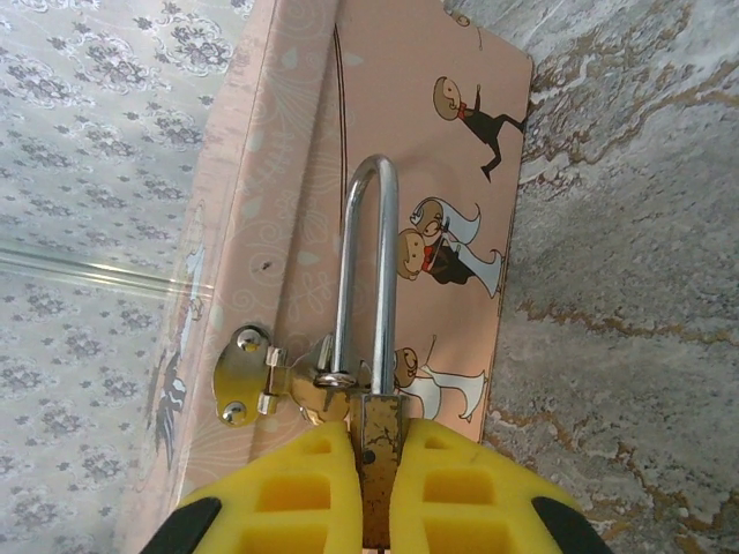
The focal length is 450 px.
Compute the depth of the grey marbled desk at [624, 231] in camera coordinates. Use inches. Answer in JSON. Answer: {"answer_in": 4.3}
I need to know: is the cartoon couple at [441, 256] over 7 in from the camera? Answer in JSON. Answer: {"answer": false}
From the camera's point of view, how much farther is the spot at [443, 69] than the small brass hasp at [247, 376] (inches)? Answer in JSON. Answer: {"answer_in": 1.4}
Which is farther from the spot the photo was taken from, the spot at [34, 394] or the small brass-gold padlock at [386, 266]? Answer in JSON. Answer: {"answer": "spot at [34, 394]"}
Of the spot at [491, 525] and the spot at [12, 315], which has the smaller depth? Answer in JSON. Answer: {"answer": "spot at [491, 525]"}
how far away is the spot at [443, 69] from the small brass hasp at [247, 376]
Use inches. Answer in JSON. Answer: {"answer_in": 3.9}
